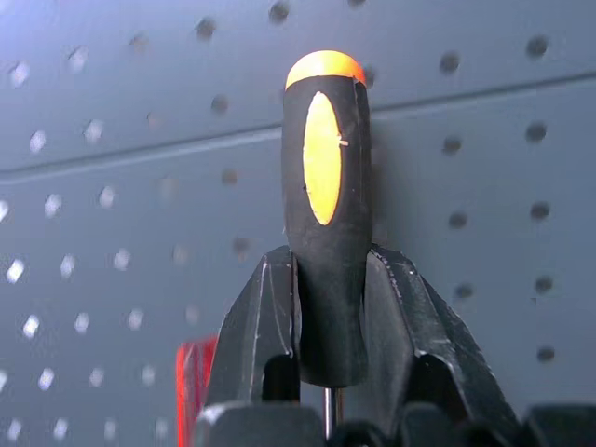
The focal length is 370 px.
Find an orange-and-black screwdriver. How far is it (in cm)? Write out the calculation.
Position in the image: (326, 135)
Edge pixels: (323, 51), (333, 418)
Size in the image = √((333 - 323)² + (418 - 51)²) = 367 px
Real size ≈ 9.2 cm
Distance = focal length · real size / size in the image = 370 · 9.2 / 367 = 9.3 cm
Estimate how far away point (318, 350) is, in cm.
8.8
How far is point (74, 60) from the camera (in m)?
0.135
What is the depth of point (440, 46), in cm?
12.3
